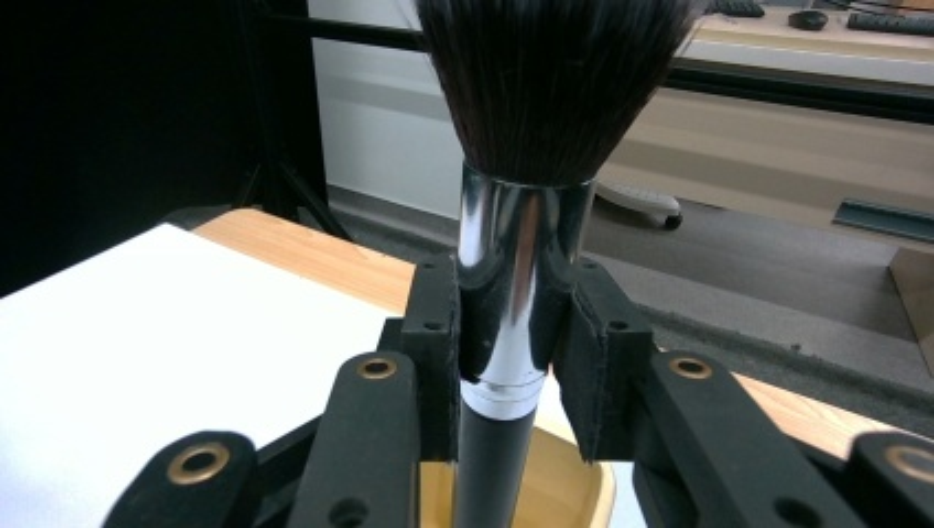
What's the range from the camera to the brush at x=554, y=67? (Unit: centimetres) About 6 centimetres.
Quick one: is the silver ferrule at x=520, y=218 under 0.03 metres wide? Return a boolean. True
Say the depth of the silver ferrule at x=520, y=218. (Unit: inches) About 3 inches.
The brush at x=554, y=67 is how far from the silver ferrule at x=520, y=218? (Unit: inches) About 1 inch.
